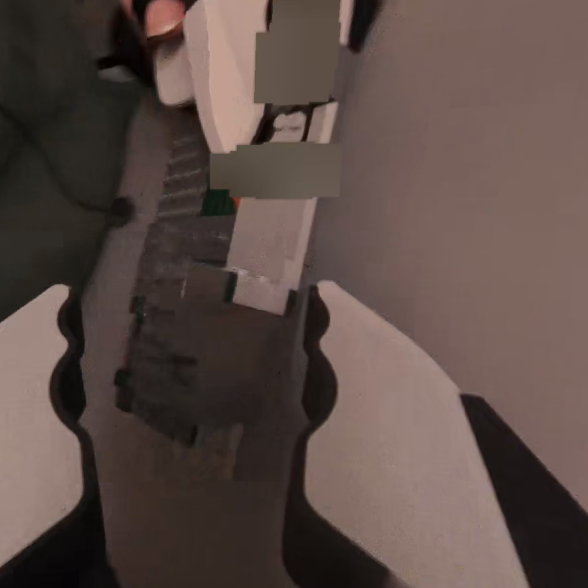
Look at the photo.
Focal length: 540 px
At what distance from the camera does the spot at pixel (285,394) appear?
[A] 0.252 m
[B] 0.391 m
Answer: [A] 0.252 m
Can you tell how far the spot at pixel (560,208) is from the camera?
[A] 0.246 m
[B] 0.136 m
Answer: [A] 0.246 m
Check whether the distance from the camera to the spot at pixel (117,485) is below 0.1 m.
[A] No
[B] Yes
Answer: [A] No
Estimate depth: the spot at pixel (420,260).
[A] 0.604 m
[B] 0.393 m
[C] 0.256 m
Answer: [C] 0.256 m
